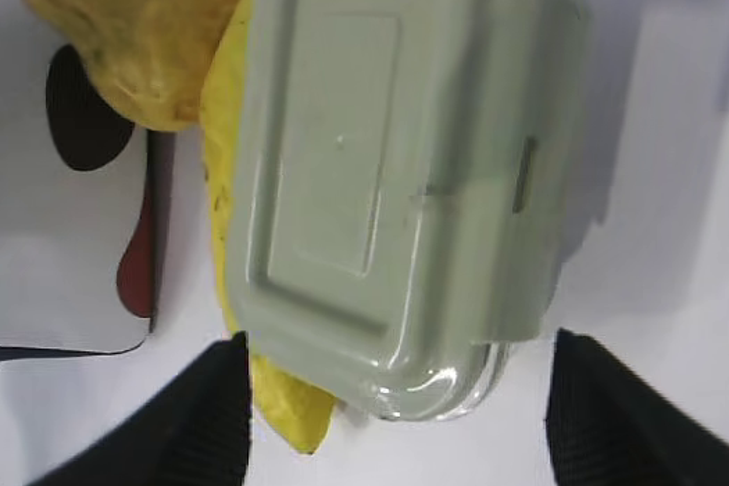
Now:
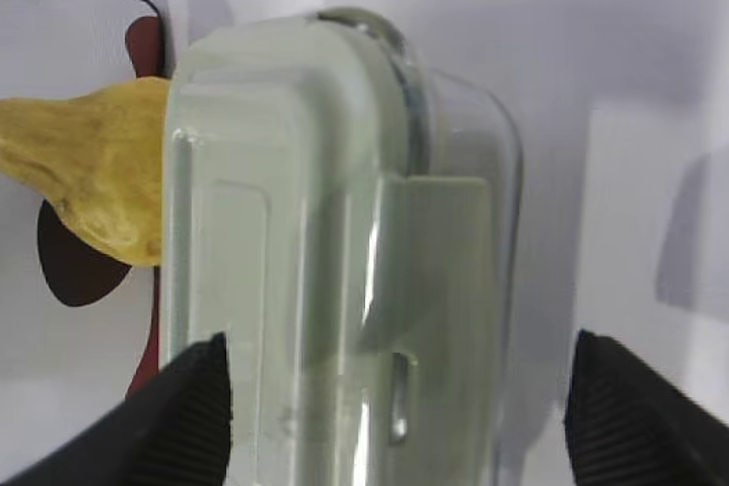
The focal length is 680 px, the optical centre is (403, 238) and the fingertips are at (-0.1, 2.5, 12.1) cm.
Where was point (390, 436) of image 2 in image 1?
[516, 204]
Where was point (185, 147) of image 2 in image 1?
out of view
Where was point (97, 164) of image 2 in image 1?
[137, 17]
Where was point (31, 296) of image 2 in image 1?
[39, 153]
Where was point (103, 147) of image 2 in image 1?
[144, 1]
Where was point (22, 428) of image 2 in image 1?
[22, 291]
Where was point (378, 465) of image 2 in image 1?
[505, 227]
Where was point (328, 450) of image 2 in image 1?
[455, 221]
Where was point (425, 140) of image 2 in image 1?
out of view
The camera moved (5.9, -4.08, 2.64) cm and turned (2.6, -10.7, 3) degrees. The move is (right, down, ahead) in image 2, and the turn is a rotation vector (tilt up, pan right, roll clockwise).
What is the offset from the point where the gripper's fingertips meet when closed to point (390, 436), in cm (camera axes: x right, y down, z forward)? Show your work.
Match in image 1: (516, 204)
Lens distortion: small
With the camera's turn undone = (516, 204) rotated by (-2.6, 10.7, -3) degrees = (651, 224)
Shift in x = 651 - 390 = 261 px
Pixels from centre = 651 - 403 = 248 px
Depth = (focal length * move right - pixels from centre * move ahead) / shift = (680 * 5.9 - 248 * 2.64) / 261 = (4012 - 654.72) / 261 = 3357.28 / 261 = 12.9 cm
Right of the camera = (x - centre x) * depth / focal length = (390 - 403) * 12.9 / 680 = -0.2 cm
Down from the camera = (y - centre y) * depth / focal length = (436 - 238) * 12.9 / 680 = 3.8 cm
From the fingertips = (right, down, depth) - fingertips = (-0.2, 3.8, 12.9) - (-0.1, 2.5, 12.1) = (-0.1, 1.3, 0.8) cm
Between the fingers? maybe
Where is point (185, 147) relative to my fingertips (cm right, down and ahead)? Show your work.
Match in image 1: out of view, so can't triangulate
Estimated depth ~ 17.6 cm
Right of the camera = (x - centre x) * depth / focal length = (185 - 403) * 17.6 / 680 = -5.6 cm
Down from the camera = (y - centre y) * depth / focal length = (147 - 238) * 17.6 / 680 = -2.4 cm
From the fingertips = (right, down, depth) - fingertips = (-5.6, -2.4, 17.6) - (-0.1, 2.5, 12.1) = (-5.5, -4.9, 5.5) cm
Between the fingers? no
